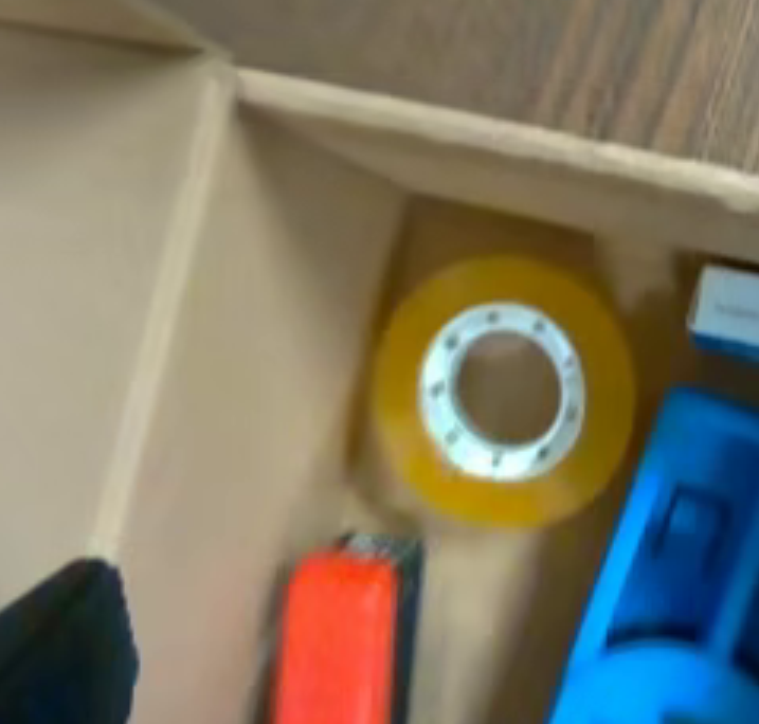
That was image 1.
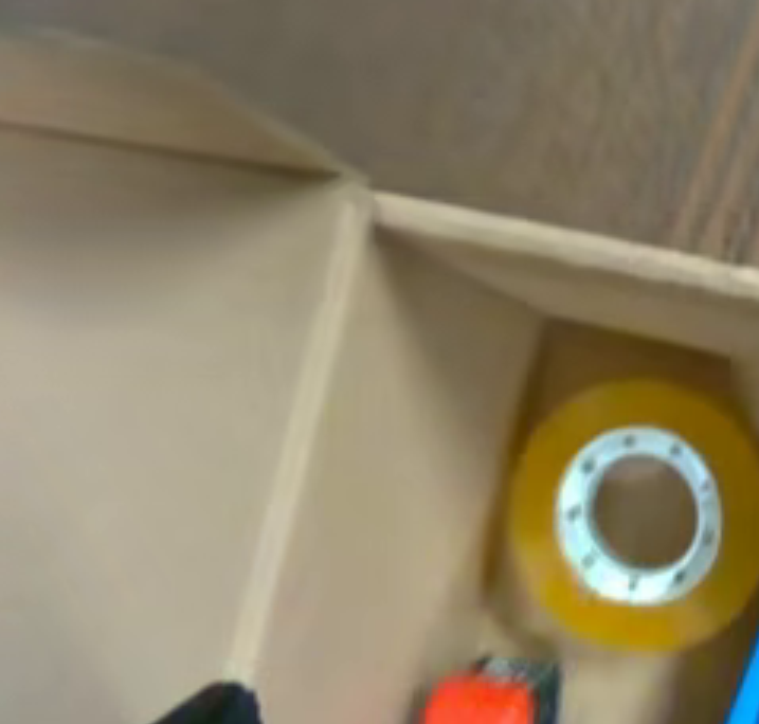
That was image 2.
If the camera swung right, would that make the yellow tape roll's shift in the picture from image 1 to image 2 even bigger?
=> no
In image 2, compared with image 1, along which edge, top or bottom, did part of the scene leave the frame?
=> bottom
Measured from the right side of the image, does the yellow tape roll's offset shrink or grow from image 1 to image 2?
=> shrink
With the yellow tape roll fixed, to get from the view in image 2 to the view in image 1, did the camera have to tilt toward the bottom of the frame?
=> yes
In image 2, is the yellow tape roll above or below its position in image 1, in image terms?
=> below
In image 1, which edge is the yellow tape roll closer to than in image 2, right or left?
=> left
